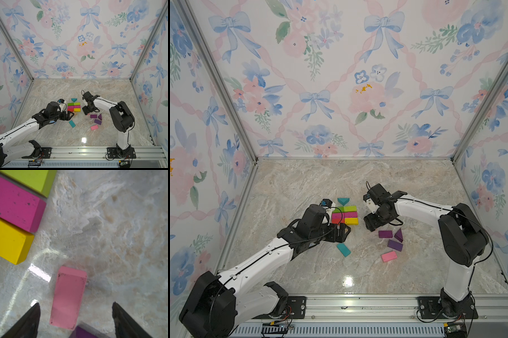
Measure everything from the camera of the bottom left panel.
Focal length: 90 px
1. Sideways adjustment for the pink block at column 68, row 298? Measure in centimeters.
1.0 left
